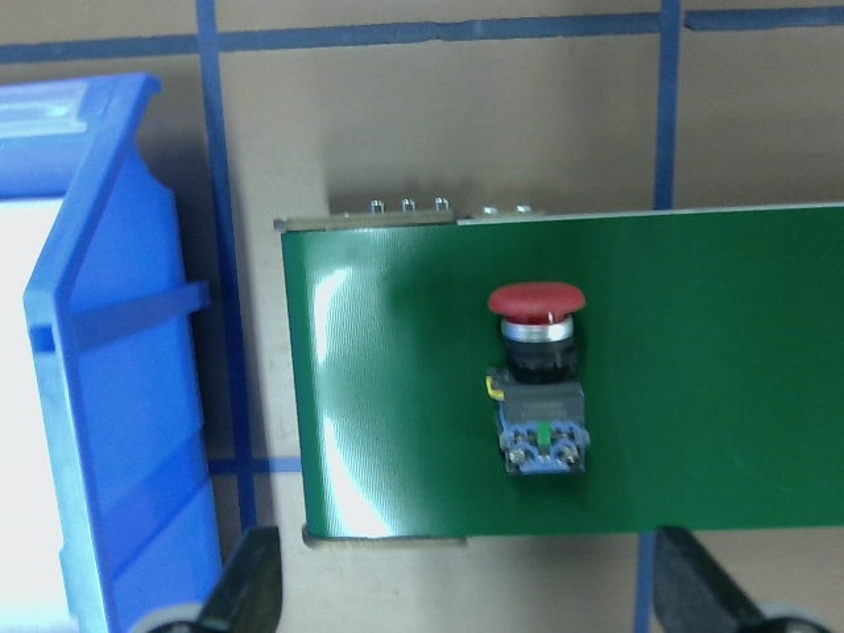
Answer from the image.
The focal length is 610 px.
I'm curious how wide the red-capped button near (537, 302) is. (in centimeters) ~1.9 centimetres
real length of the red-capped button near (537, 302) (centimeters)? ~4.2 centimetres
